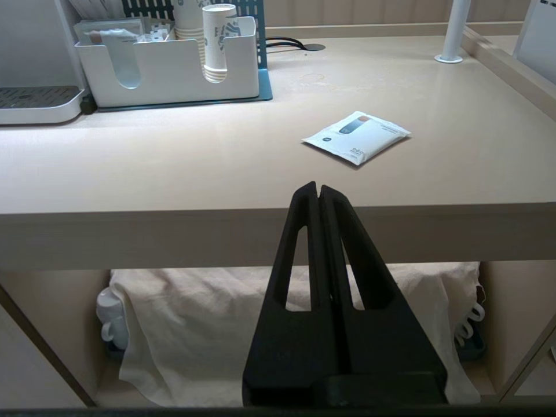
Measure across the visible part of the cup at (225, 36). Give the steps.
Real span: about 5.3 cm
Endpoints: (204, 37), (238, 36)
Apparent span = sqrt((238 - 204)^2 + (37 - 36)^2) = 34 px
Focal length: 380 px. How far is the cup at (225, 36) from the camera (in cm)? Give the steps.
Distance from the camera = focal length * real span / apparent span = 380 * 5.3 / 34 = 59.2 cm
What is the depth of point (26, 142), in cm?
55.5
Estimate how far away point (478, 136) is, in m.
0.530
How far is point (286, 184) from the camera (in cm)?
45.1
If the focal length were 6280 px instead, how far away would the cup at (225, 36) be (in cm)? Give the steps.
Distance from the camera = focal length * real span / apparent span = 6280 * 5.3 / 34 = 978.9 cm
